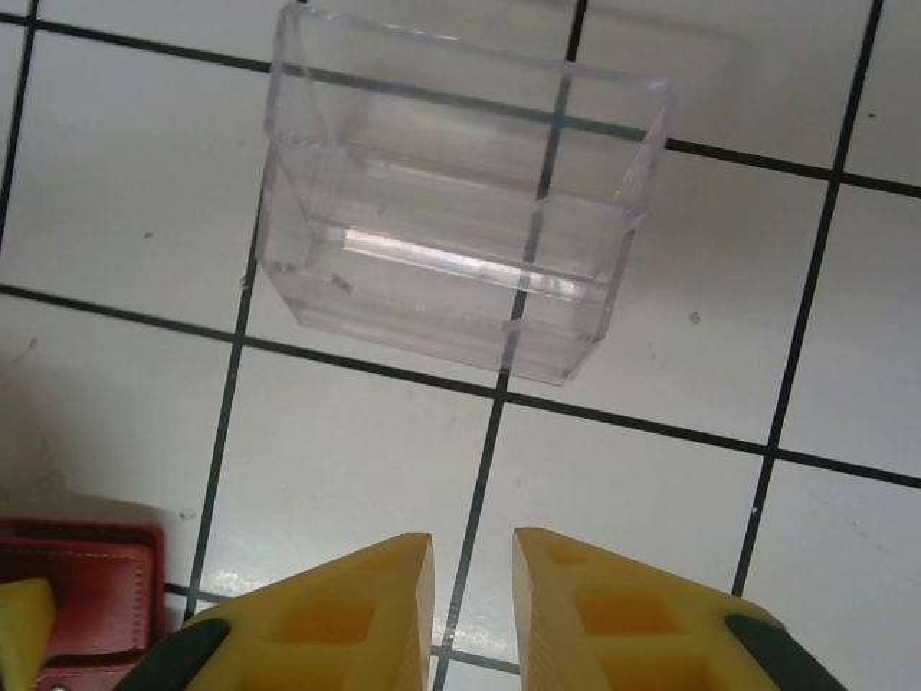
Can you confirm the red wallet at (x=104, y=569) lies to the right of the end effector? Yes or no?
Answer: No.
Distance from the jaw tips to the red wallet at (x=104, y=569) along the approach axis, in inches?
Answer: 3.2 inches.
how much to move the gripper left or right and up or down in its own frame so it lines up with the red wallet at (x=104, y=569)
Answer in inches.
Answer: Left 5.3 inches, then down 3.6 inches.
